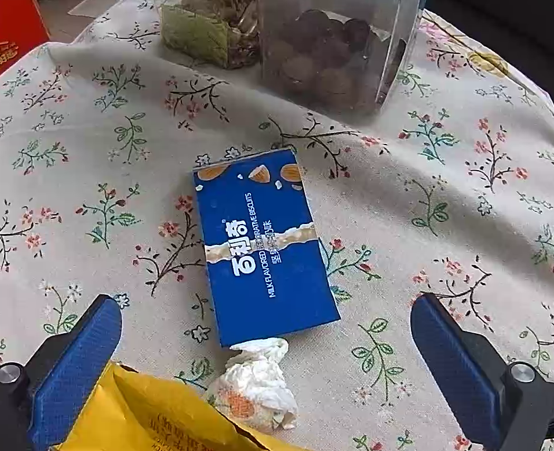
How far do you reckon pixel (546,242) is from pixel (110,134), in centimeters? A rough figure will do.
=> 29 cm.
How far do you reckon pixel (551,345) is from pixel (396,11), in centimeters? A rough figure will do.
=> 21 cm.
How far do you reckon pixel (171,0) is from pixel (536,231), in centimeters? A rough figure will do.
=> 29 cm.
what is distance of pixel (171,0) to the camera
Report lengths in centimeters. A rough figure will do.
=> 21 cm.
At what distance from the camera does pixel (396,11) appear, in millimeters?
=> 156 mm.
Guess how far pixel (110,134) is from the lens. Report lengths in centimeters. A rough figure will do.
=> 22 cm.
